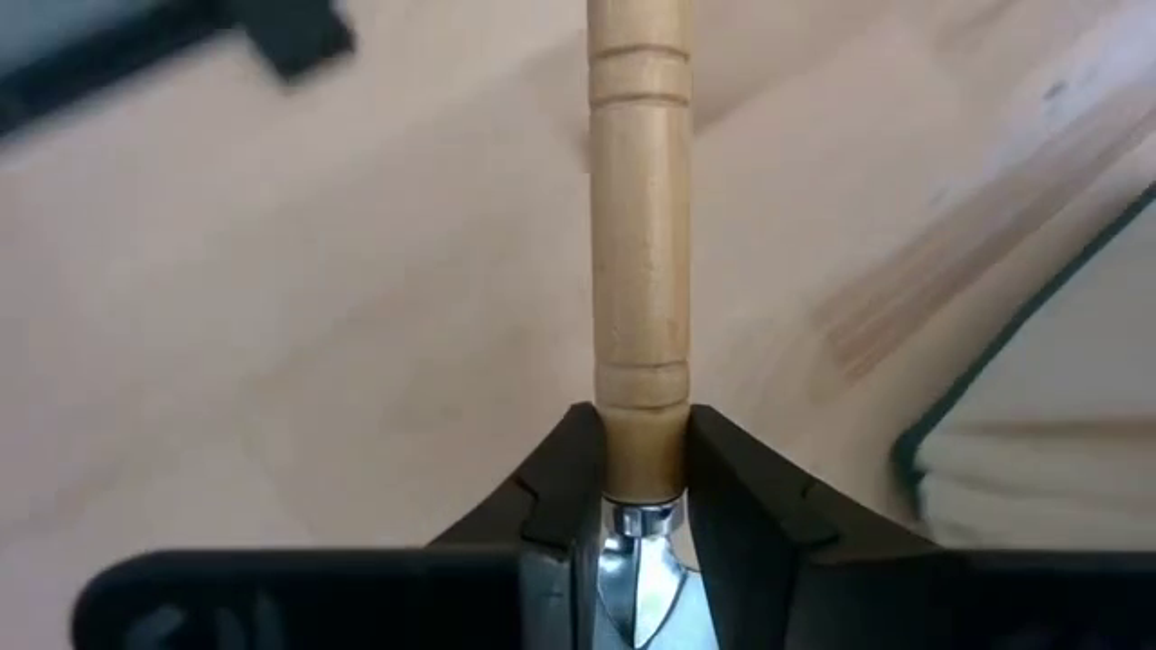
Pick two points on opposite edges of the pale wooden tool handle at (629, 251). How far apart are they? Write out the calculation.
Real span: about 1.5 cm
Endpoints: (593, 251), (687, 251)
Span in the image = 687 - 593 = 94 px
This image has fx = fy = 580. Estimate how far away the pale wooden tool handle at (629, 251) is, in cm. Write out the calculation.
Distance = focal length * real span / span in the image = 580 * 1.5 / 94 = 9.3 cm
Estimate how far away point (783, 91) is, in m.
0.20
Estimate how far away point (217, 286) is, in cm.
15.7
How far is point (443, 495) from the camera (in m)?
0.16
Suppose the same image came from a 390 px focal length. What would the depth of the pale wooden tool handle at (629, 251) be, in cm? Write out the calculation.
Distance = focal length * real span / span in the image = 390 * 1.5 / 94 = 6.2 cm
